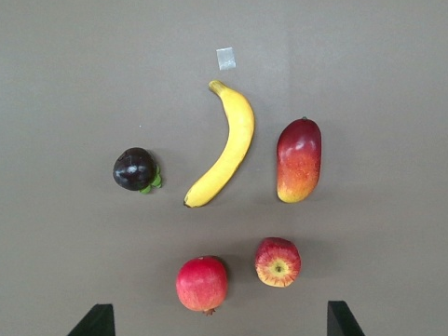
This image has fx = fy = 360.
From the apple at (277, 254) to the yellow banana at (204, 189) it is 13.9 centimetres.
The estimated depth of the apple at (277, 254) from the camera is 51.2 centimetres.
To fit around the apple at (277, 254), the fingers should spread 6.5 centimetres.
